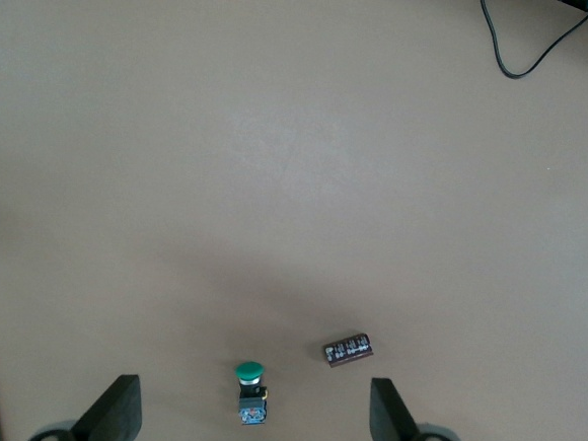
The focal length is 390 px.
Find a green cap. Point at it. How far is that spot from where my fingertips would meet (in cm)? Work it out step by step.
Where the fingertips would meet: at (259, 387), depth: about 16.4 cm
Green cap: at (247, 370), depth: about 53.7 cm
Ahead = object depth - fingertip depth = 53.7 - 16.4 = 37.3 cm
Right of the fingertips: about -4.1 cm
Down from the fingertips: about 11.3 cm
Total distance = sqrt(ahead^2 + right^2 + down^2) = sqrt(37.3^2 + (-4.1)^2 + 11.3^2) = 39.2 cm
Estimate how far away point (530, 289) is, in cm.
54.0
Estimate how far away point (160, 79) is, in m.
0.521
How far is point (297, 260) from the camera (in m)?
0.542
